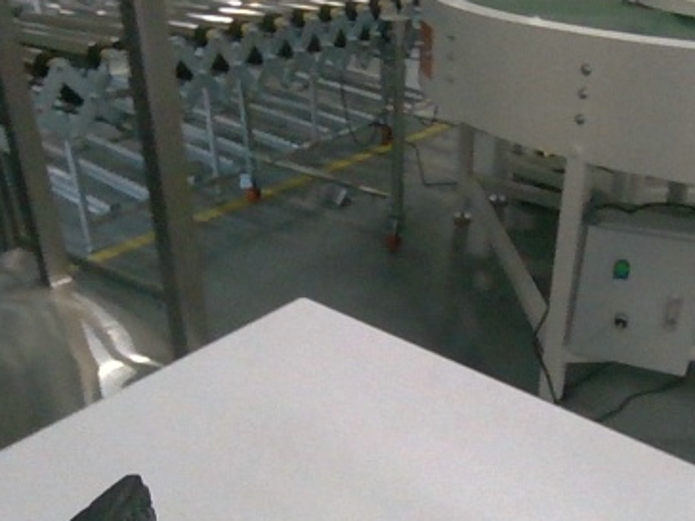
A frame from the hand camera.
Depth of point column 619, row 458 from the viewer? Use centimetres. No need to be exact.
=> About 49 cm.
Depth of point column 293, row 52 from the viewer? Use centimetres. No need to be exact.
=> About 208 cm.
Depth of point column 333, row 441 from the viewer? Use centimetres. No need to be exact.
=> About 53 cm.
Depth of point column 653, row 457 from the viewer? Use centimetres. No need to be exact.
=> About 48 cm.
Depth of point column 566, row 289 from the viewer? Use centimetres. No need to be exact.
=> About 164 cm.
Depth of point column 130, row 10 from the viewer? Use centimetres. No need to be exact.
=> About 90 cm.
